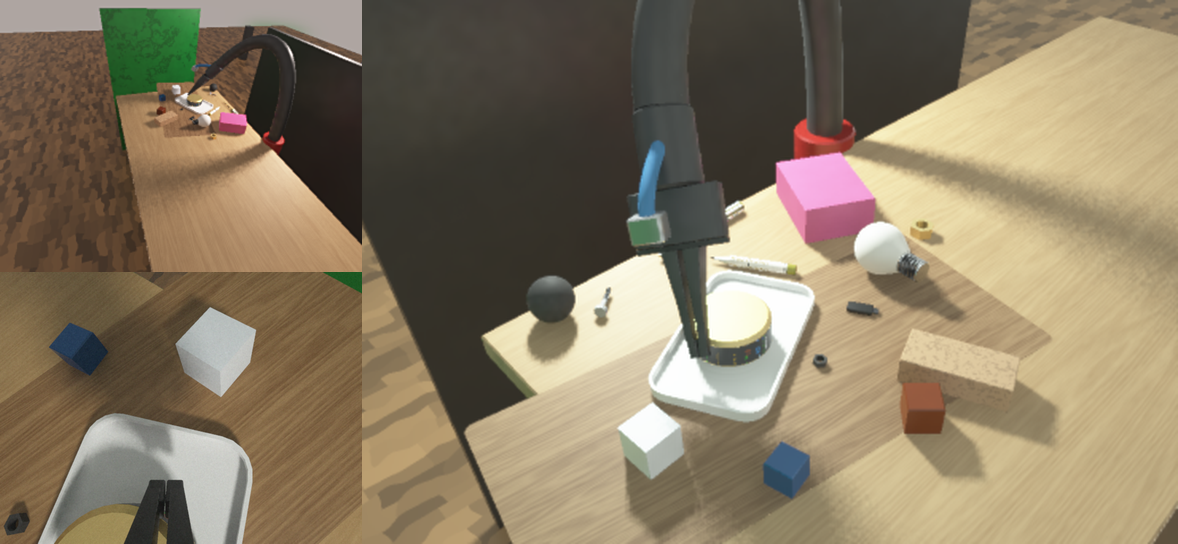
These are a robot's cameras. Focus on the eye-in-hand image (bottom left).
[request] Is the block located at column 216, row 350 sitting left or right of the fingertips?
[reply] right
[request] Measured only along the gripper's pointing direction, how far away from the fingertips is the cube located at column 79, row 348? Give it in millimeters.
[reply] 75
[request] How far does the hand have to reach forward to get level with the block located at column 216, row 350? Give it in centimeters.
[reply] 3.6
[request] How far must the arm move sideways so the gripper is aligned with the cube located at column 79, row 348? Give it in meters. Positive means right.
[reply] -0.072
